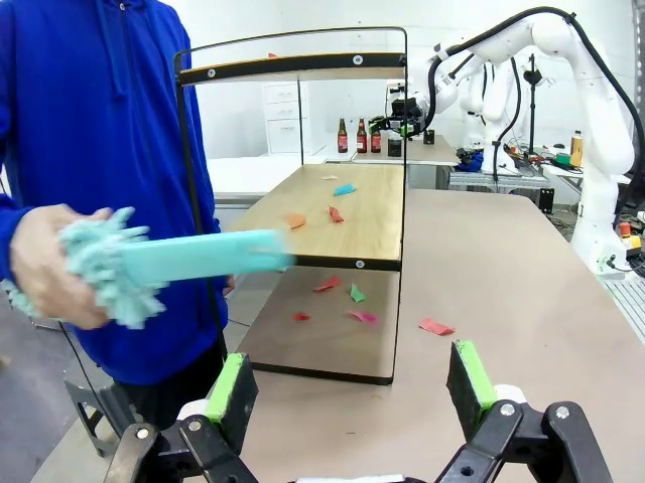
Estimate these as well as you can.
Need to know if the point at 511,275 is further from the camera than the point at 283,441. Yes.
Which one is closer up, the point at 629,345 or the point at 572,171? The point at 629,345.
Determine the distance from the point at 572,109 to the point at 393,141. Approximately 233.1 cm.
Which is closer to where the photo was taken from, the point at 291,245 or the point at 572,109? The point at 291,245.
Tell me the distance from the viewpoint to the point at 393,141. Approximately 209.4 cm.
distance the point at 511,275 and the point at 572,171 Approximately 177.1 cm.
